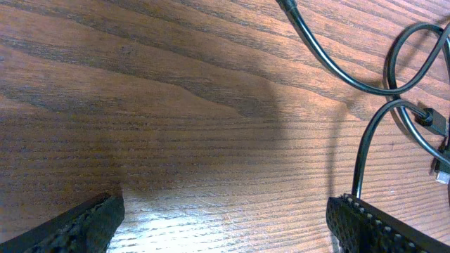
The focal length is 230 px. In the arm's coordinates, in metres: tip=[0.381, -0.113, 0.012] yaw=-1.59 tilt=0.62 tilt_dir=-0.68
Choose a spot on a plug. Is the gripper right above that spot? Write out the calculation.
Plug: at (434, 124)
Where the gripper would land: (208, 194)
Gap right in the image ≈ 0.182 m
Gap up in the image ≈ 0.039 m
Image right, in the arm's axes = (cos(yaw), sin(yaw)) = (cos(-1.59), sin(-1.59)) = (-0.019, -1.000)
Image up, in the arm's axes = (-sin(yaw), cos(yaw)) = (1.000, -0.019)
Move = gap right * image right + gap up * image up = 0.182 * (-0.019, -1.000) + 0.039 * (1.000, -0.019) = (0.036, -0.183) m
Goal = tip + move = (0.381, -0.113) + (0.036, -0.183) = (0.417, -0.296) m
Length of the move = sqrt(0.036^2 + (-0.183)^2) = 0.187 m
Lined up (within 0.02 m)? 0.187 >= 0.02, so no
